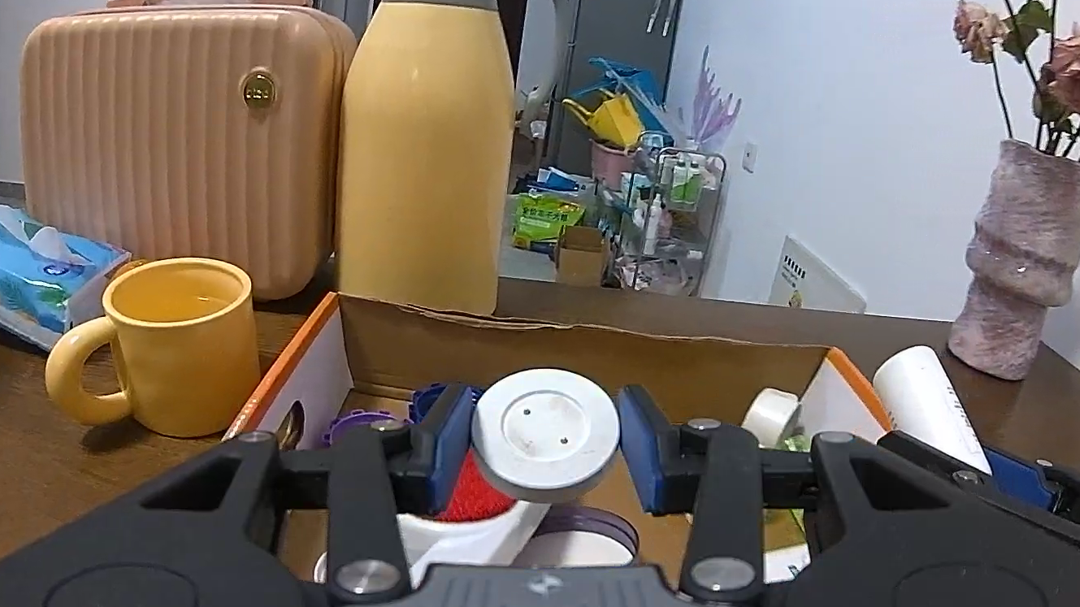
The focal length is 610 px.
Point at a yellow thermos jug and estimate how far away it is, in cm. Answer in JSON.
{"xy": [430, 84], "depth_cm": 41.5}
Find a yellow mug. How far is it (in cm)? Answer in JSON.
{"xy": [177, 300], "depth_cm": 34.8}
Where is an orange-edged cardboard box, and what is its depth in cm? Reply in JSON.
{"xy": [357, 352], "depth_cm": 36.7}
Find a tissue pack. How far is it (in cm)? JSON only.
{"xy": [32, 278], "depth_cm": 31.1}
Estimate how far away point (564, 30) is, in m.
0.45
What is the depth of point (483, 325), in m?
0.36
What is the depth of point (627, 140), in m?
2.55
